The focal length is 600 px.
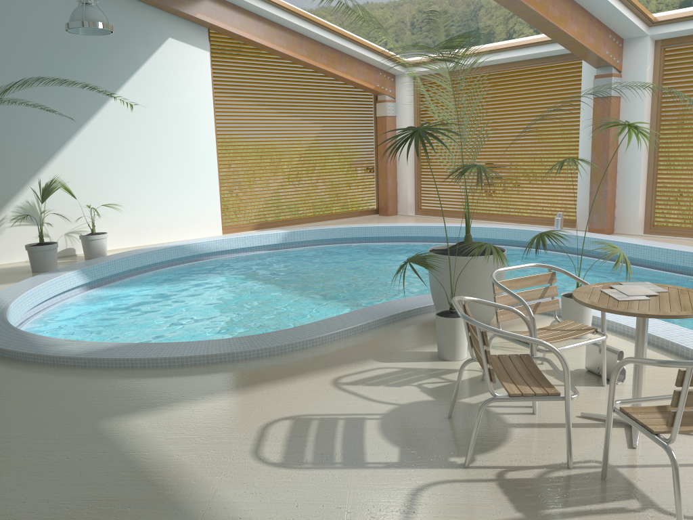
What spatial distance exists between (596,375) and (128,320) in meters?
4.84

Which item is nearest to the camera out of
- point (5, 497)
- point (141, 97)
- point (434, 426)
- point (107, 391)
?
point (5, 497)

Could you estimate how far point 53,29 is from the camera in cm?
889

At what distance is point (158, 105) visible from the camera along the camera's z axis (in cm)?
1005

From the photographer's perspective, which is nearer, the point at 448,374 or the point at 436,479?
the point at 436,479

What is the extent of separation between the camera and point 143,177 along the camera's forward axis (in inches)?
395

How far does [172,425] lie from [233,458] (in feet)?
1.89

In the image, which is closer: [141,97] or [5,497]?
[5,497]

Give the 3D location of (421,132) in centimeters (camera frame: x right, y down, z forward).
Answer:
(48, -82, 386)

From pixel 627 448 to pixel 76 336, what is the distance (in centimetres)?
518

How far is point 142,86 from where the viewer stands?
984 cm

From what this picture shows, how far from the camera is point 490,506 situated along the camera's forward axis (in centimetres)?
258

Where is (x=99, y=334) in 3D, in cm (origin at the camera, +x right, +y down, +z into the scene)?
(-252, 76, 612)

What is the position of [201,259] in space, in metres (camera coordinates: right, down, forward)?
(-2.46, -0.01, 10.16)

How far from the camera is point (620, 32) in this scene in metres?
9.11

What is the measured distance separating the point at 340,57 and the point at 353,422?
9963mm

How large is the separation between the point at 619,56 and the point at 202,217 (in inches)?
292

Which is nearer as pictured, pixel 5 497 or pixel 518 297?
pixel 5 497

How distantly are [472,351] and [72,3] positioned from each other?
864 centimetres

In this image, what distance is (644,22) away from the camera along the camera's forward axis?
892cm

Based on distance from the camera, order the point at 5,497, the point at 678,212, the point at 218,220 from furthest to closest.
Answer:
the point at 678,212
the point at 218,220
the point at 5,497

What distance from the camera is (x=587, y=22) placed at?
8595mm

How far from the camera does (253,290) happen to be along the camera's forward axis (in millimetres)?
7830
